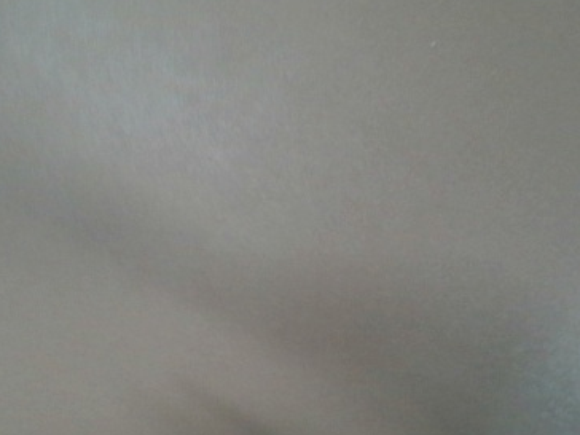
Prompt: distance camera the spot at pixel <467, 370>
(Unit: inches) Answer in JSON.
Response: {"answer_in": 11}

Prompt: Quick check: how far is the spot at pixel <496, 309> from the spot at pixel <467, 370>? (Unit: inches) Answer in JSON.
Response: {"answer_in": 1}

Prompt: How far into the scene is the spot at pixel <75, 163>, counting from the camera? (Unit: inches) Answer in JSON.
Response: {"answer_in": 11}

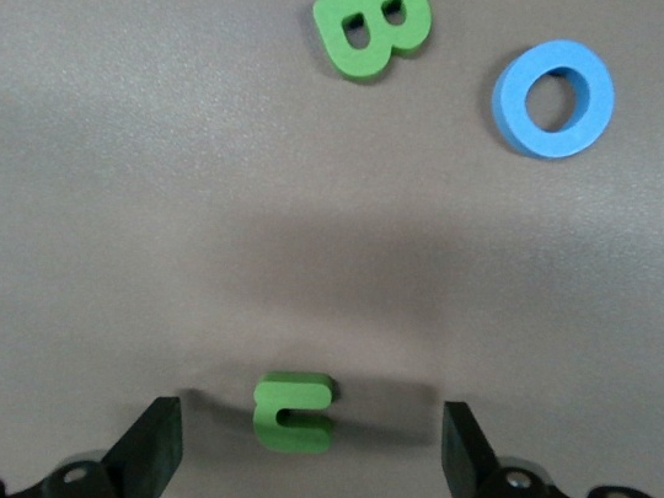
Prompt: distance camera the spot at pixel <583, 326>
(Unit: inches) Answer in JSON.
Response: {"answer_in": 6}

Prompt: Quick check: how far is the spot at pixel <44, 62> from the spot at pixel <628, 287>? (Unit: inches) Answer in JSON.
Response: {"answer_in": 7}

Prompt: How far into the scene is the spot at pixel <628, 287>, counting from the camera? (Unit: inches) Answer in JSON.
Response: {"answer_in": 6}

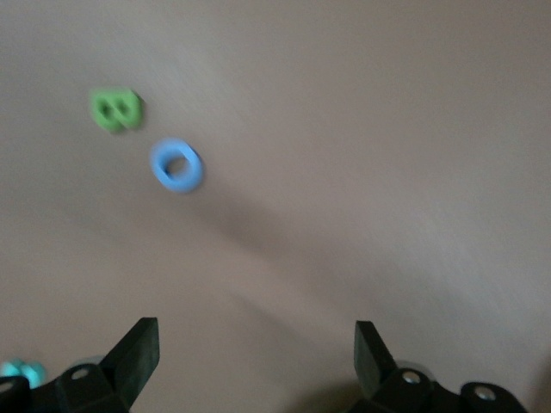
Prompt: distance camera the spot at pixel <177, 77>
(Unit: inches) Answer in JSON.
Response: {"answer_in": 9}

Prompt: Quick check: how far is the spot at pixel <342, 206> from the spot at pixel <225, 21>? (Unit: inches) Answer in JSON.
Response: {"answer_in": 6}

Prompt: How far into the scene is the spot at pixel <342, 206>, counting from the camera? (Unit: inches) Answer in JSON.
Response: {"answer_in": 9}

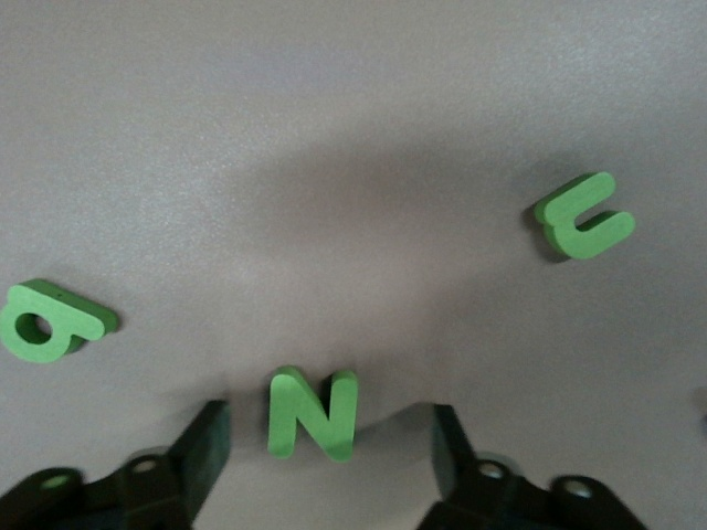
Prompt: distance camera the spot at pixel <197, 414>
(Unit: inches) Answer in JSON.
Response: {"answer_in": 6}

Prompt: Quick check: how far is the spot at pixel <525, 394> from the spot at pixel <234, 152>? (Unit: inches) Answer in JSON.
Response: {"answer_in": 5}

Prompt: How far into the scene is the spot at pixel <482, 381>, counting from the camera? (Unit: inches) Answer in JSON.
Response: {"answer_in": 6}

